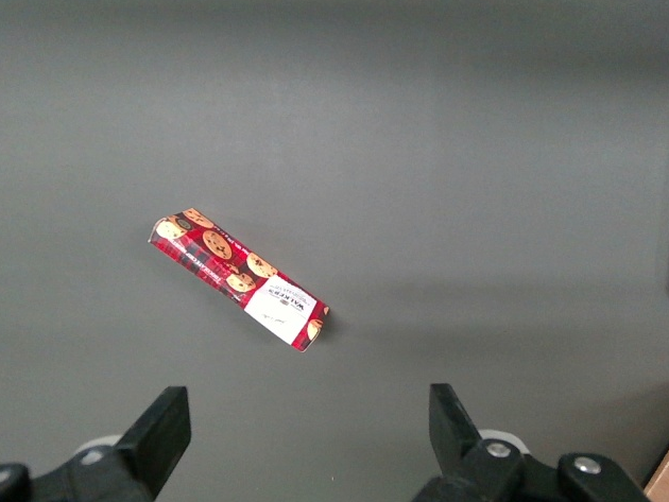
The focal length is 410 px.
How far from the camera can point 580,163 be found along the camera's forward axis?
532mm

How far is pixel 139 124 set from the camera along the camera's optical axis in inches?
20.70

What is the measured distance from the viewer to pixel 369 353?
0.577 m

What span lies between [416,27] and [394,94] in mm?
83

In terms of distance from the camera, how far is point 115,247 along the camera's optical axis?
55.0 cm

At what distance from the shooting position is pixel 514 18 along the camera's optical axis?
0.499m

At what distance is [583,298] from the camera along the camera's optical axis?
56.1 centimetres

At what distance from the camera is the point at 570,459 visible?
0.091m

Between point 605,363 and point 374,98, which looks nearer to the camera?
point 374,98

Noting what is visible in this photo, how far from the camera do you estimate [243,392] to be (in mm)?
586

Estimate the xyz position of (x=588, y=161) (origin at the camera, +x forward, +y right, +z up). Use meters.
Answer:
(0.532, 0.331, 0.116)

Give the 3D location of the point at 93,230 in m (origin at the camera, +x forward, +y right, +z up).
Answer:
(0.547, -0.320, 0.027)

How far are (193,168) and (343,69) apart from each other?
0.228 metres

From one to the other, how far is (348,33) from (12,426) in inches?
28.34

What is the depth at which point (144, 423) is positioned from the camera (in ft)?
0.365

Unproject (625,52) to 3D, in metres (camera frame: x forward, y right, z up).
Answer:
(0.509, 0.361, 0.246)

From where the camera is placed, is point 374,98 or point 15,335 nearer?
point 374,98

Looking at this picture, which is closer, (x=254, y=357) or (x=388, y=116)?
(x=388, y=116)

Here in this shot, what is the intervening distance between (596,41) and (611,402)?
492 millimetres

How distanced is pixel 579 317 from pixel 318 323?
364 mm

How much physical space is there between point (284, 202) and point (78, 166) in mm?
271

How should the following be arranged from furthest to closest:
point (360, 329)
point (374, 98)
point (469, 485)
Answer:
point (360, 329) → point (374, 98) → point (469, 485)

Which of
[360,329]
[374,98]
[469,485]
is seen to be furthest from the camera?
[360,329]
